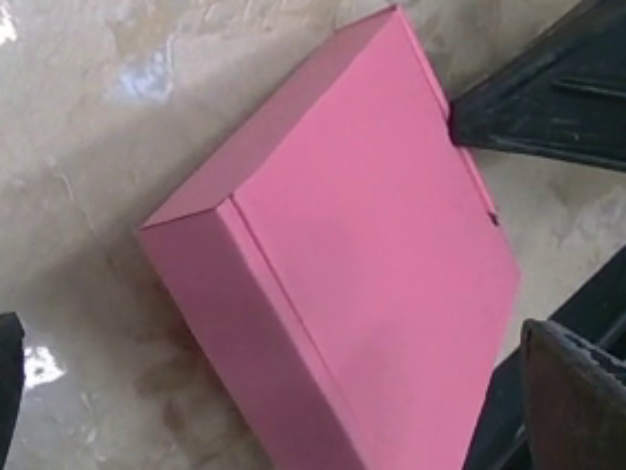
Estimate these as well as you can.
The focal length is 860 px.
What depth does the camera see the surface at (501, 82) at in centimetres? Round it. Answer in JSON. -> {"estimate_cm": 27}
Let me check the distance from the surface at (433, 339) to the surface at (607, 332). Answer in centimetres. Round it. Answer in JSON. -> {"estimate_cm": 18}
Please report the distance between the lens and the surface at (365, 416). Answer in centimetres. Round it. Answer in JSON. -> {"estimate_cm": 20}
Is the surface at (607, 332) more than 90 centimeters from where the picture was taken? Answer in JSON. -> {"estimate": false}
What's the distance between the surface at (365, 416) and the surface at (616, 56) in centimetres? Round it. Answer in JSON. -> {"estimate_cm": 14}
Along the viewing direction, how far away is the surface at (135, 383) in centimetres? Round it. Answer in JSON. -> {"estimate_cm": 22}
